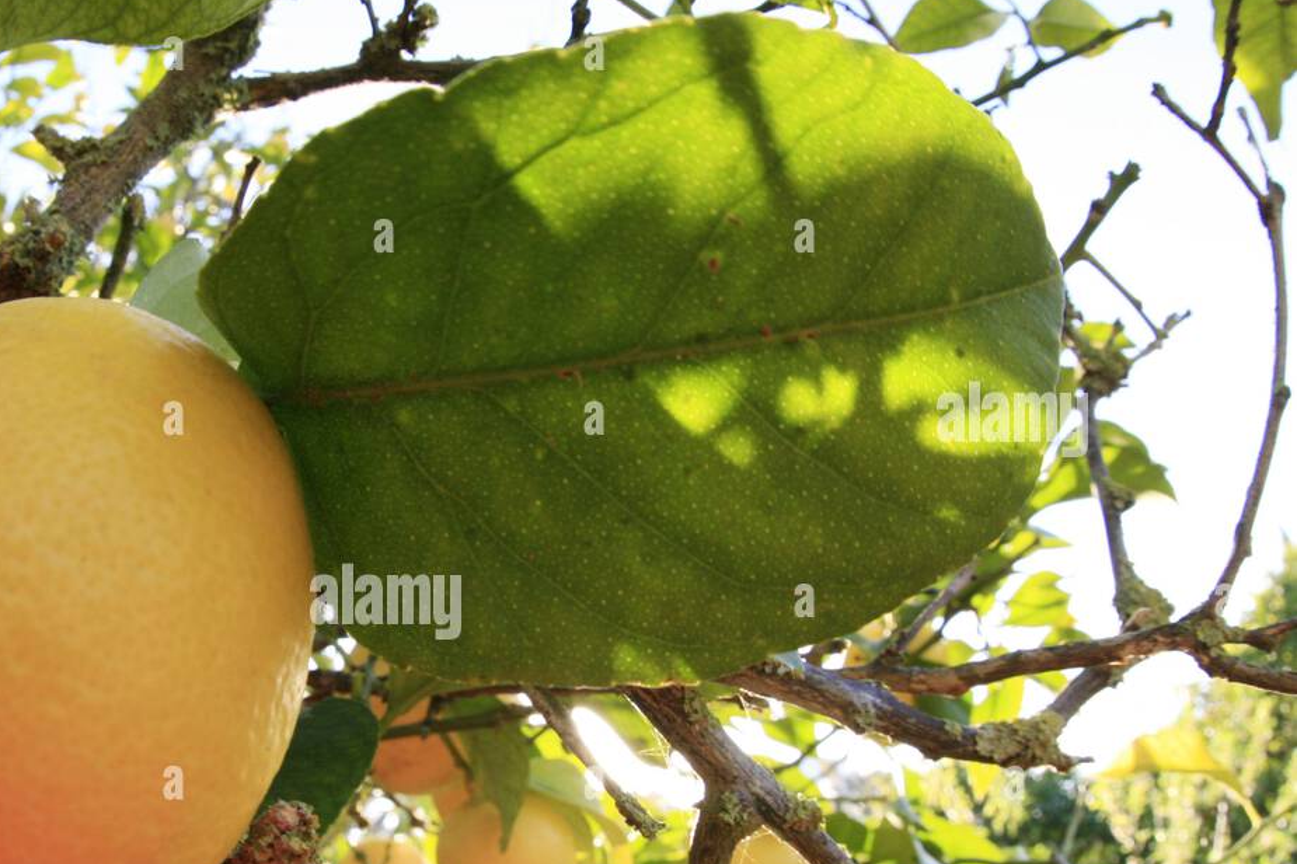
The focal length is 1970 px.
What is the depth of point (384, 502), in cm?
27.3
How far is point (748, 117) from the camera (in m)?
0.244
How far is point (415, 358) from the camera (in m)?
0.264
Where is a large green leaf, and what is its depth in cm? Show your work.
Location: (651, 337)
Endpoints: (264, 389), (1059, 300)
Span in pixels = √((1059 − 264)² + (389 − 300)²) = 800 px
Actual span ≈ 10.5 cm
Depth = focal length × actual span / span in pixels = 1970 × 10.5 / 800 = 25.9 cm
